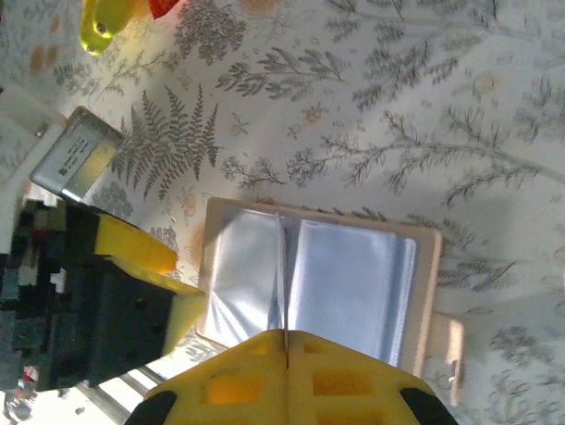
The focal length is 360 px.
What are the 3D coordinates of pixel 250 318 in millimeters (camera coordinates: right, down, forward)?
(-21, 70, 238)

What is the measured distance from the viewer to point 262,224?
23.4 centimetres

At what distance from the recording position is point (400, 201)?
0.647 feet

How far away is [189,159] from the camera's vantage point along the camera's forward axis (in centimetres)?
29.0

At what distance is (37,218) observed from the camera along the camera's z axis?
198 mm

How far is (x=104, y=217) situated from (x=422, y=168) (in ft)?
0.663

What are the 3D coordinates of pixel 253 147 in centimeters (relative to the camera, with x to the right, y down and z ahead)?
(-2.0, -4.6, 25.5)

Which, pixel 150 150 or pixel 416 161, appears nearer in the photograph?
pixel 416 161

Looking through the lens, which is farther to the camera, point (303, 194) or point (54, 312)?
point (303, 194)

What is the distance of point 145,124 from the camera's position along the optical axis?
1.065ft

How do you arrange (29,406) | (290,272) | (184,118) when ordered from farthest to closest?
1. (29,406)
2. (184,118)
3. (290,272)

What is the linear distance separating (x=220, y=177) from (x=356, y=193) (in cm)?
10.9

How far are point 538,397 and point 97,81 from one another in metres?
0.436

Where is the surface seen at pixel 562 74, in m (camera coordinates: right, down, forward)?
(0.126, -0.062, 0.161)

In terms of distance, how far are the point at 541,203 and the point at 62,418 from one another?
17.83 inches

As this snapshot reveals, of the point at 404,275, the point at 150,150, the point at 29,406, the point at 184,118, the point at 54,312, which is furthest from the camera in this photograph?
the point at 29,406

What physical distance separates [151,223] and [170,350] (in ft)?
0.487

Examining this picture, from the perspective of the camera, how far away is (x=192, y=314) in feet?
0.664

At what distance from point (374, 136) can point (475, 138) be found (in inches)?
2.08

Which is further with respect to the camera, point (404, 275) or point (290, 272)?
point (290, 272)

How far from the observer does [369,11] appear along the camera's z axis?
0.702ft

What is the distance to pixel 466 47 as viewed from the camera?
183 mm

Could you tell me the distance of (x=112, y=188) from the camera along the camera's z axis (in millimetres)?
347
